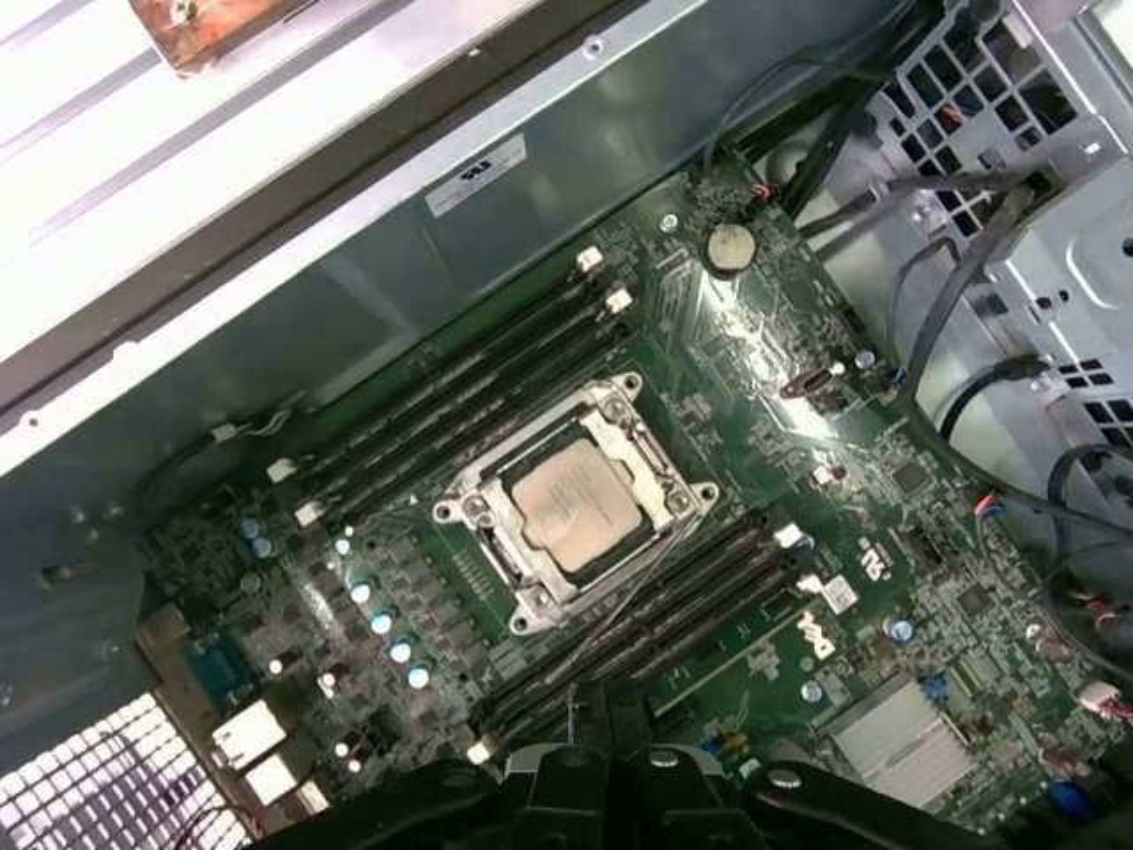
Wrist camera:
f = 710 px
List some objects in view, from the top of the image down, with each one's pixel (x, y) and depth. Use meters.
- black cable: [804, 57], 0.263 m
- black cable: [900, 188], 0.308 m
- black cable: [1015, 204], 0.227 m
- black cable: [1027, 367], 0.302 m
- black cable: [1057, 486], 0.282 m
- silver computer processor: [581, 498], 0.283 m
- black cable: [140, 505], 0.242 m
- green computer motherboard: [831, 601], 0.292 m

